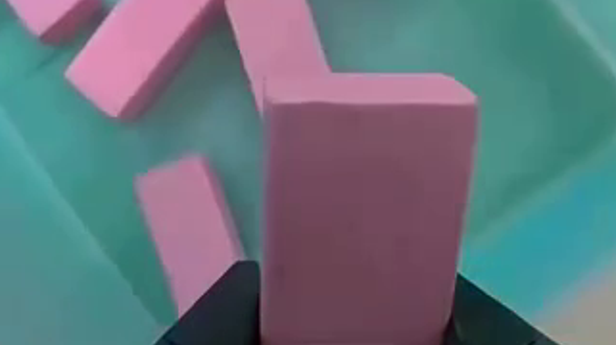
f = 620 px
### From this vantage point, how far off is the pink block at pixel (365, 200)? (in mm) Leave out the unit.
73

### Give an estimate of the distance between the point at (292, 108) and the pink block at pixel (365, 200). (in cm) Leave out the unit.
1.4

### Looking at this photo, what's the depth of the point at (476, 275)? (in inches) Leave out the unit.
8.1

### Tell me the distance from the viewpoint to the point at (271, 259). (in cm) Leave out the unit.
7.5

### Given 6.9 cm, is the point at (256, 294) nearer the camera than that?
Nope.

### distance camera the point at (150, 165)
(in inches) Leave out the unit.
8.6

